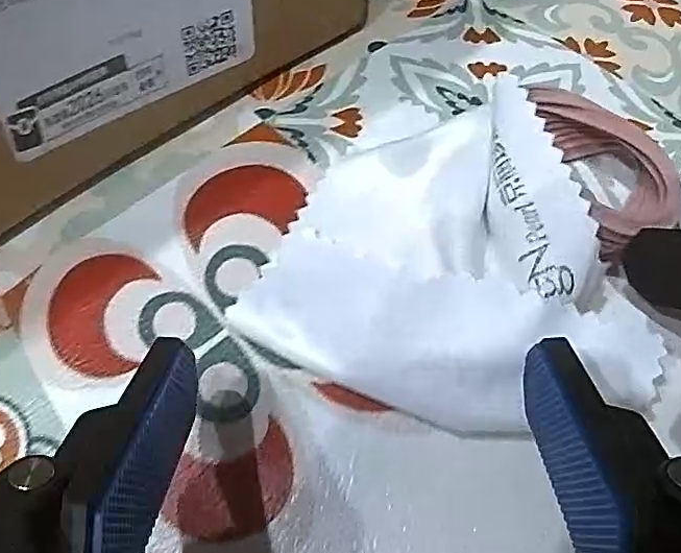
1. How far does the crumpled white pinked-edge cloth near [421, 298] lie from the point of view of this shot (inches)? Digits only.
5.5
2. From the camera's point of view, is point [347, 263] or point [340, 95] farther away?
point [340, 95]
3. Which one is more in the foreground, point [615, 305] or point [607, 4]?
point [615, 305]
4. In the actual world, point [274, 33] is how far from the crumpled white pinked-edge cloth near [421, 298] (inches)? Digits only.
3.6
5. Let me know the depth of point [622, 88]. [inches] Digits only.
7.0
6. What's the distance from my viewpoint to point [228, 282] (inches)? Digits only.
6.1
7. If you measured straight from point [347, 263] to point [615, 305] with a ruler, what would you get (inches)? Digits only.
2.5
